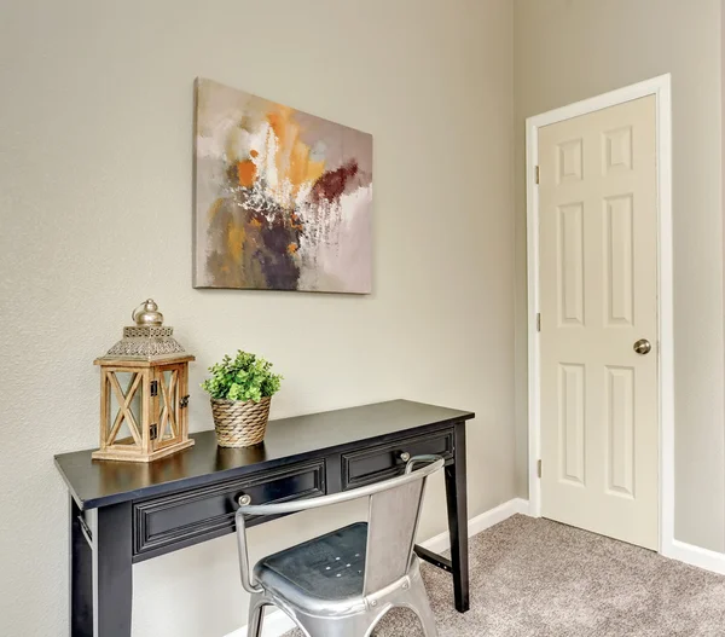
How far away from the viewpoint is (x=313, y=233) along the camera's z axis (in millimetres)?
1873

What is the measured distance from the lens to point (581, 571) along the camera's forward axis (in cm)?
217

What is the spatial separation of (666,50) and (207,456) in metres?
2.55

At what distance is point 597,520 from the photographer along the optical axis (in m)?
2.52

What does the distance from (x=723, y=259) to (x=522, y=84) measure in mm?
1396

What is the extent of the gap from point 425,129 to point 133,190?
139 centimetres

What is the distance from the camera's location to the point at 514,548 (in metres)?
2.40

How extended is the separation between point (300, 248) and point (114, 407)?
80 cm

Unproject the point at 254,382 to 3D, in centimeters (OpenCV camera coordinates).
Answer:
(-30, 18, 142)

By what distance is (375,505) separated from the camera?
114 centimetres

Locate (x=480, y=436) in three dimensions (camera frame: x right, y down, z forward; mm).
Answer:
(609, 612, 2635)

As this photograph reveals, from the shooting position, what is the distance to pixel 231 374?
4.69ft

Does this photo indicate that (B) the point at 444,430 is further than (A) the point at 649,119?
No

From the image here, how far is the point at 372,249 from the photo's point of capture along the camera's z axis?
83.4 inches

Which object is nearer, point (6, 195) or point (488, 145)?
point (6, 195)

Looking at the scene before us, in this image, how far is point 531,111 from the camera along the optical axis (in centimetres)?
278

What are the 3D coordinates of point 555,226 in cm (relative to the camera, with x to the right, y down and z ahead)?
(102, -48, 269)

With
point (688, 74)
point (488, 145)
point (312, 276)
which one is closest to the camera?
point (312, 276)

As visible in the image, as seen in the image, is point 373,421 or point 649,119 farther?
point 649,119

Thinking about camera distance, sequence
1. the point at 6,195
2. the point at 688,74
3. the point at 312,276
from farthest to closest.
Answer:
the point at 688,74
the point at 312,276
the point at 6,195

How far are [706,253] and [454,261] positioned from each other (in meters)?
1.07

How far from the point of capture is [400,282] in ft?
7.36

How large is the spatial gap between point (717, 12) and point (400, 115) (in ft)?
4.53
